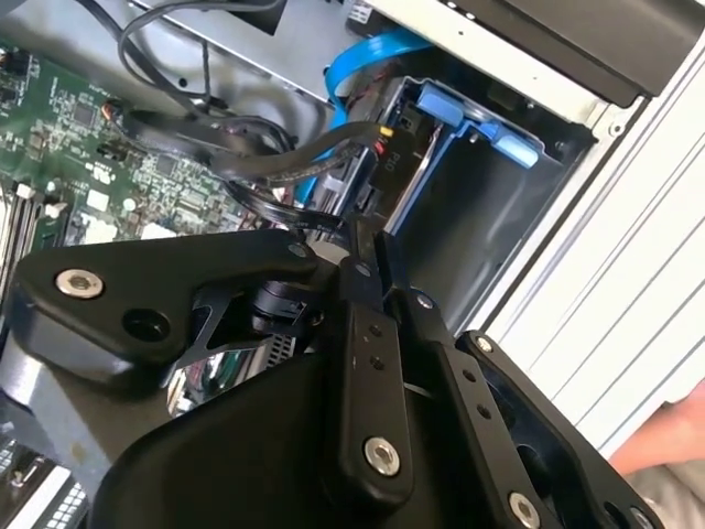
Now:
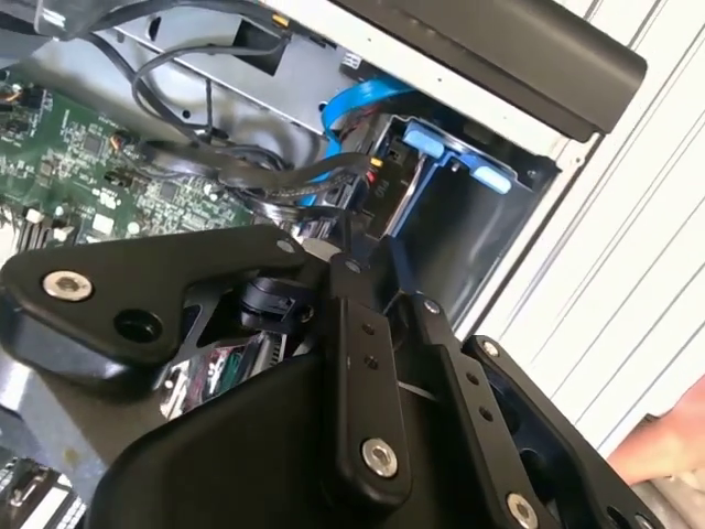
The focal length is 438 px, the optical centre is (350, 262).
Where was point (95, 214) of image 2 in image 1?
[89, 190]
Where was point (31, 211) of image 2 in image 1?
[21, 186]
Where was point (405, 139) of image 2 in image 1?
[419, 104]
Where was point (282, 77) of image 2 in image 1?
[283, 37]
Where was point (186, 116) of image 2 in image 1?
[183, 84]
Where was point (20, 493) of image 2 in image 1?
[21, 474]
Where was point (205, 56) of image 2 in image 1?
[198, 13]
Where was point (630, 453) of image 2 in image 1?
[646, 439]
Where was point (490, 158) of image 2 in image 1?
[515, 126]
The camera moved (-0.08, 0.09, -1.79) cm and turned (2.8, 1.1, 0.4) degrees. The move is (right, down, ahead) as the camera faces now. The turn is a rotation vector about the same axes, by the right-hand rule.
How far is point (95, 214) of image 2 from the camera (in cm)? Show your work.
Match in image 1: (89, 190)
Lens distortion: small
Without the rotation = (89, 190) rotated by (-2.8, -1.1, -0.4) degrees = (79, 213)
Parallax in x = 79 - 95 = -16 px
Pixels from centre = 79 - 350 = -271 px
Depth = (focal length · move right - pixels from centre · move ahead) / parallax = (438 · (-0.08) - (-271) · (-1.79)) / (-16) = (-35.04 - 485.09) / (-16) = -520.13 / (-16) = 32.5 cm
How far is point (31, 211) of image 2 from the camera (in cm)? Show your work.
Match in image 1: (21, 186)
Lens distortion: small
Without the rotation = (21, 186) rotated by (-2.8, -1.1, -0.4) degrees = (10, 209)
Parallax in x = 10 - 31 = -21 px
Pixels from centre = 10 - 350 = -340 px
Depth = (focal length · move right - pixels from centre · move ahead) / parallax = (438 · (-0.08) - (-340) · (-1.79)) / (-21) = (-35.04 - 608.6) / (-21) = -643.64 / (-21) = 30.6 cm
